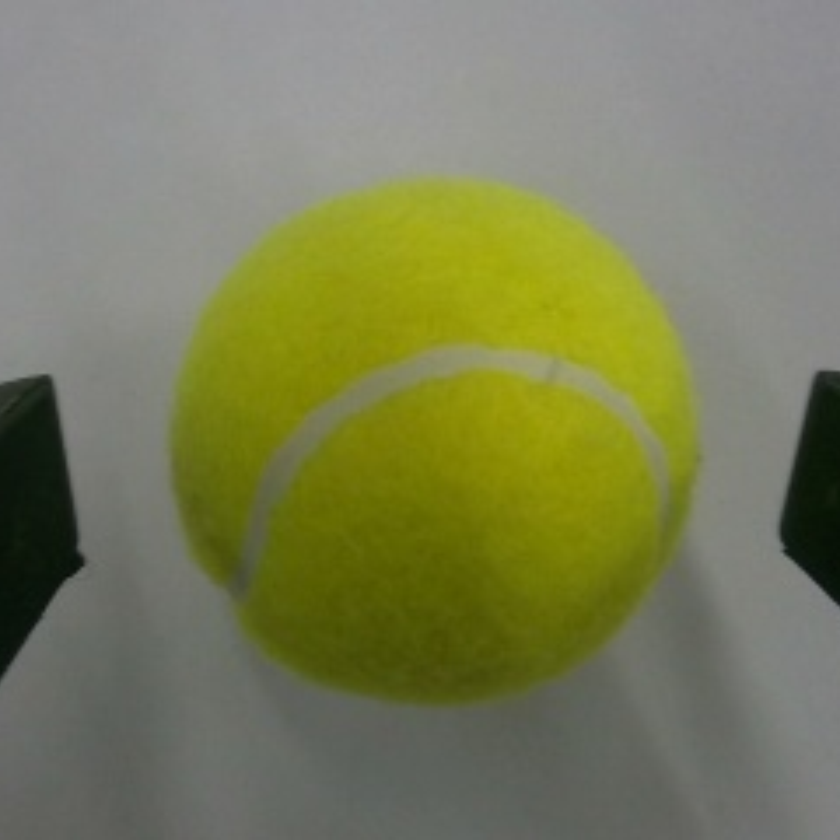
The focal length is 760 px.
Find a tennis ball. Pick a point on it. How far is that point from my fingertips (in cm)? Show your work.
Where the fingertips would meet: pixel (433, 463), depth ~ 11.2 cm
Tennis ball: pixel (435, 435), depth ~ 7.1 cm
Forward = object depth - fingertip depth = 7.1 - 11.2 = -4.1 cm
Right of the fingertips ~ -0.3 cm
Down from the fingertips ~ -0.5 cm
Total distance = sqrt(forward**2 + right**2 + down**2) = sqrt((-4.1)**2 + (-0.3)**2 + (-0.5)**2) = 4.1 cm
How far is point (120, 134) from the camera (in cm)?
14.1
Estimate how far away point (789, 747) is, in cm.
13.4
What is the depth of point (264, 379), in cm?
7.7
